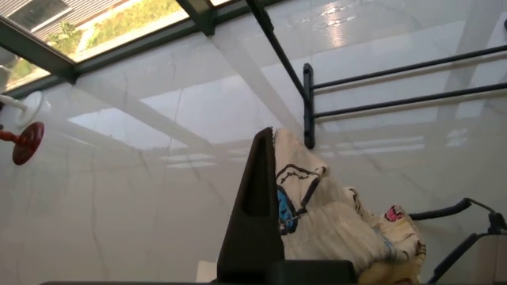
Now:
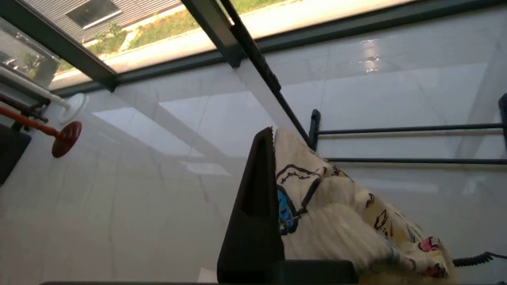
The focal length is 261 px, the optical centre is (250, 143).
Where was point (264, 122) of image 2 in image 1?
[252, 86]
